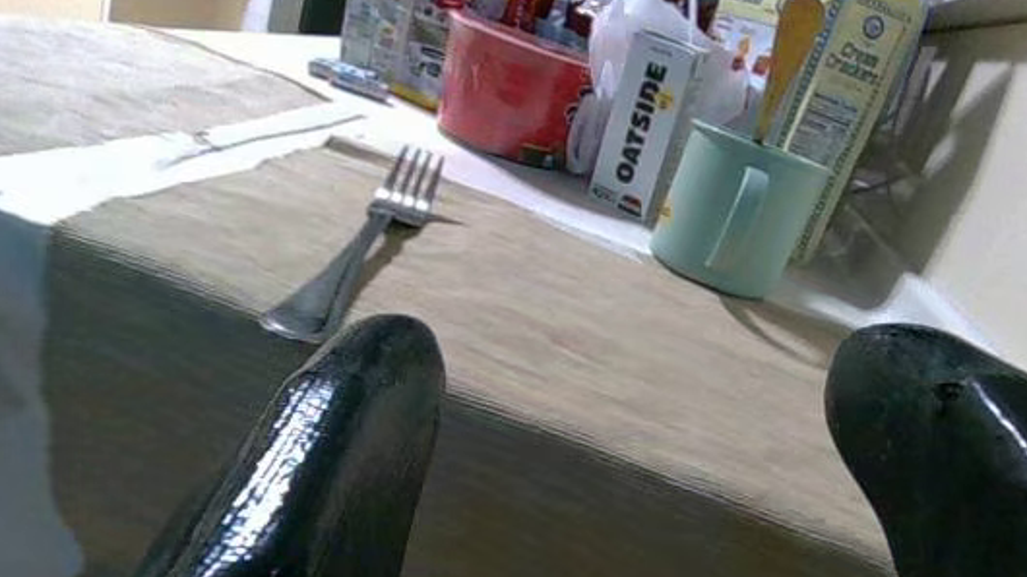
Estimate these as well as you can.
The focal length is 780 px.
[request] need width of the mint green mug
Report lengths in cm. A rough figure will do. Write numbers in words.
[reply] eight centimetres
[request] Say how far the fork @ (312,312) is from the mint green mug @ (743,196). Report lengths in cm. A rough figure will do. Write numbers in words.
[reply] twenty-two centimetres
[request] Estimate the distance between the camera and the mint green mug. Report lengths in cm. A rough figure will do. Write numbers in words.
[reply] thirty-nine centimetres
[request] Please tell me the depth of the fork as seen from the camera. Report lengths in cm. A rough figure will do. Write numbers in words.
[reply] twenty-six centimetres
